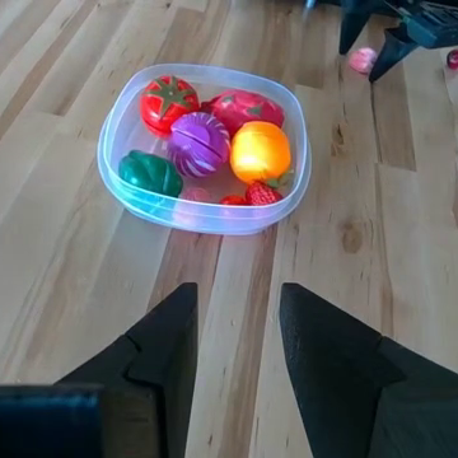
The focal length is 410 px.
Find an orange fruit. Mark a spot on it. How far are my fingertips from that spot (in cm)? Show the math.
Where the fingertips would meet: pixel (247, 304), depth ≈ 11.0 cm
Orange fruit: pixel (261, 150), depth ≈ 32.6 cm
Forward = object depth - fingertip depth = 32.6 - 11.0 = 21.6 cm
Right of the fingertips ≈ 3.1 cm
Down from the fingertips ≈ -8.4 cm
Total distance = √(forward² + right² + down²) = √(21.6² + 3.1² + (-8.4)²) = 23.4 cm
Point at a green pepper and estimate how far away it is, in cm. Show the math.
Location: (148, 171)
Edge pixels: (120, 162), (182, 183)
Span in pixels = √((182 - 120)² + (183 - 162)²) = 65 px
Physical span ≈ 5.1 cm
Distance = focal length × physical span / span in pixels = 410 × 5.1 / 65 = 32.2 cm
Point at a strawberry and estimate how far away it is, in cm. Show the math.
Location: (261, 195)
Edge pixels: (246, 194), (279, 194)
Span in pixels = 279 - 246 = 33 px
Physical span ≈ 2.6 cm
Distance = focal length × physical span / span in pixels = 410 × 2.6 / 33 = 32.3 cm
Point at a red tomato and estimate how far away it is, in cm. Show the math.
Location: (171, 96)
Edge pixels: (145, 121), (187, 84)
Span in pixels = √((187 - 145)² + (121 - 84)²) = 56 px
Physical span ≈ 4.9 cm
Distance = focal length × physical span / span in pixels = 410 × 4.9 / 56 = 35.9 cm
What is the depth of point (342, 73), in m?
0.482
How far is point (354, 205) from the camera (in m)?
0.367
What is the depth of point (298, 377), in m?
0.091
